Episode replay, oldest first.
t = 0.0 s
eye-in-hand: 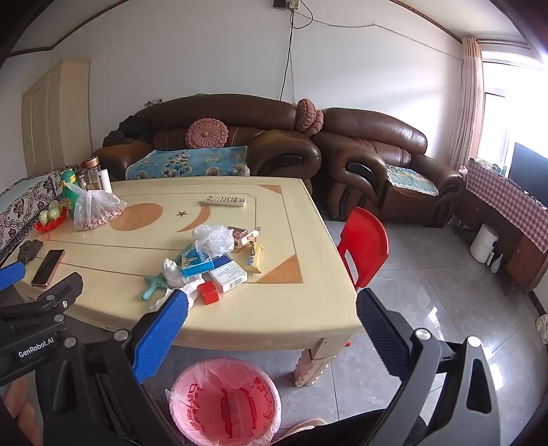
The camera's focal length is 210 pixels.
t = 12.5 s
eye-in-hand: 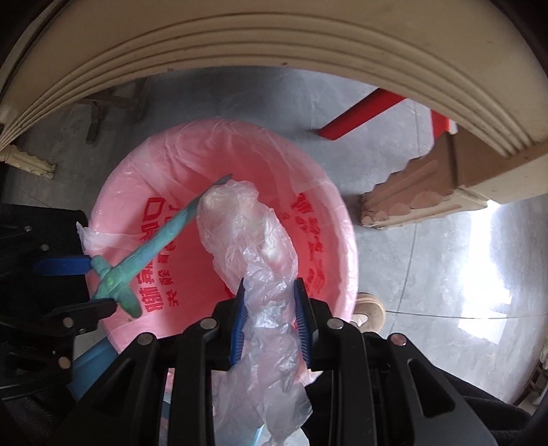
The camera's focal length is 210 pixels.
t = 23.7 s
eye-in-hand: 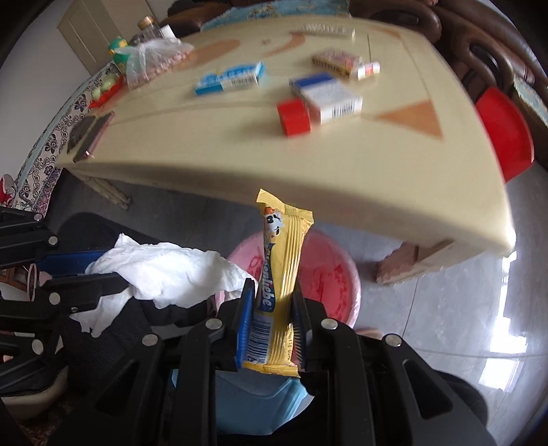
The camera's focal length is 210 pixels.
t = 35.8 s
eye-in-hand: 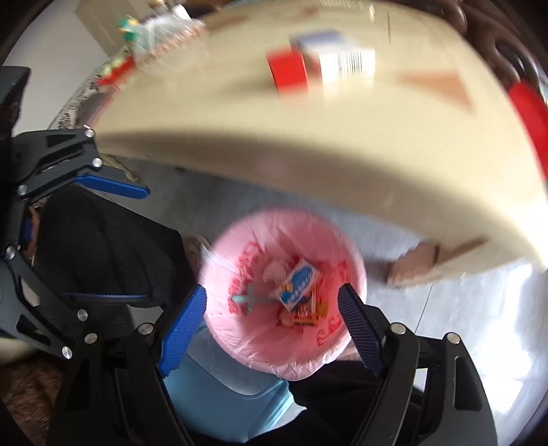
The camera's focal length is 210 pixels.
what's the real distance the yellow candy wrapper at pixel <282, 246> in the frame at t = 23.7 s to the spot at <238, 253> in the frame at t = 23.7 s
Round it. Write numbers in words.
Twelve inches.
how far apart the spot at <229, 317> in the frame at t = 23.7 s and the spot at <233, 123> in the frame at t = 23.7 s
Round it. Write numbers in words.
Ten inches.
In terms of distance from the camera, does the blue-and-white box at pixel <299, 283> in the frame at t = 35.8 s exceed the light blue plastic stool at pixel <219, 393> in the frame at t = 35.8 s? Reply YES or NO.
YES.
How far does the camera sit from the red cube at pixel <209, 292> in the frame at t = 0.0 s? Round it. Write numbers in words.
Fourteen inches.
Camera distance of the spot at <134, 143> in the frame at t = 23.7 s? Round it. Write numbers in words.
Twelve inches.
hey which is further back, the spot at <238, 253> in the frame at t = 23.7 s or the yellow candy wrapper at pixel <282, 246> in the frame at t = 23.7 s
The spot at <238, 253> in the frame at t = 23.7 s.
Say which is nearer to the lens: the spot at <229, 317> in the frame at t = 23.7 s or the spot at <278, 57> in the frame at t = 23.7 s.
The spot at <229, 317> in the frame at t = 23.7 s.
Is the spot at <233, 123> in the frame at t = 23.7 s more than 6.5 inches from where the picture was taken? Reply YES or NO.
YES.
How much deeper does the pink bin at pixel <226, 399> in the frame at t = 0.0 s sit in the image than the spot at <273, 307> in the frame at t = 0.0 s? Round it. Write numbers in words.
Six inches.
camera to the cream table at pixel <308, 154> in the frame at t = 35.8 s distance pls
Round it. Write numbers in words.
Six inches.
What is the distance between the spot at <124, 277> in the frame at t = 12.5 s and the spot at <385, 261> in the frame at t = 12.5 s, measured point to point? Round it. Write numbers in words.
Eighteen inches.
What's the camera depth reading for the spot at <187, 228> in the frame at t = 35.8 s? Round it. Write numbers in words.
Twenty-eight inches.
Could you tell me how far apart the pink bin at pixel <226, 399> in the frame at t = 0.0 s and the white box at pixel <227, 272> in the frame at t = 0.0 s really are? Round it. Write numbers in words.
Twenty inches.
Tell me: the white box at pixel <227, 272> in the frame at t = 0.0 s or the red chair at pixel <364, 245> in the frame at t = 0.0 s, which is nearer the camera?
The white box.
